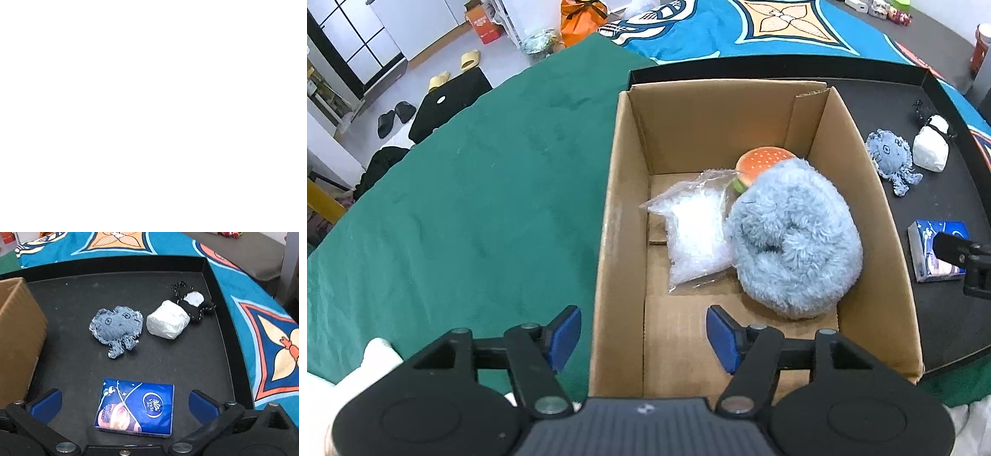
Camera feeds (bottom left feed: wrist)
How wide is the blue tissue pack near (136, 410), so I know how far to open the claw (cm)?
6.8
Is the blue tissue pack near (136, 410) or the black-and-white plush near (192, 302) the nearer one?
blue tissue pack
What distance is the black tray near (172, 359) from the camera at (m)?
0.222
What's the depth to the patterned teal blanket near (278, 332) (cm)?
23.0
